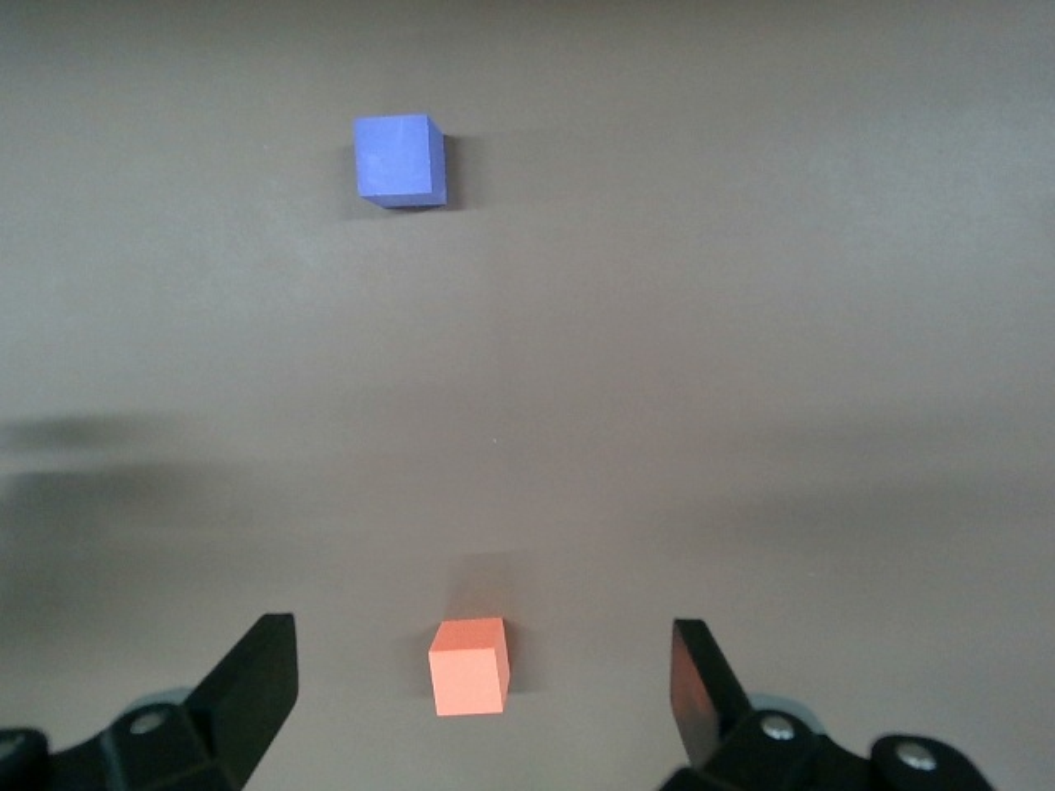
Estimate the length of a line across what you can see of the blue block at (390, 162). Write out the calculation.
True span ≈ 7.0 cm
Opposite edges: (357, 164), (444, 159)
Span in the image = √((444 - 357)² + (164 - 159)²) = 87 px
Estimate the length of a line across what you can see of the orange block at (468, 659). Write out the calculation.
True span ≈ 8.2 cm
Opposite edges: (466, 621), (472, 714)
Span in the image = √((472 - 466)² + (714 - 621)²) = 93 px
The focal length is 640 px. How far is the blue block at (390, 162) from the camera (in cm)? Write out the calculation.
Depth = focal length × true span / span in the image = 640 × 7.0 / 87 = 51.5 cm
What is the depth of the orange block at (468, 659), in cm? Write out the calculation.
Depth = focal length × true span / span in the image = 640 × 8.2 / 93 = 56.4 cm
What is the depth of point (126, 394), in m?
0.61
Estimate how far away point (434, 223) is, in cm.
56.5
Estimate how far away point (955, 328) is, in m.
0.55
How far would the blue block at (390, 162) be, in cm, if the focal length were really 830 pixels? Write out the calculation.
Depth = focal length × true span / span in the image = 830 × 7.0 / 87 = 66.8 cm
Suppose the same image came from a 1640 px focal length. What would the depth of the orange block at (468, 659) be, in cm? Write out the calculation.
Depth = focal length × true span / span in the image = 1640 × 8.2 / 93 = 144.6 cm
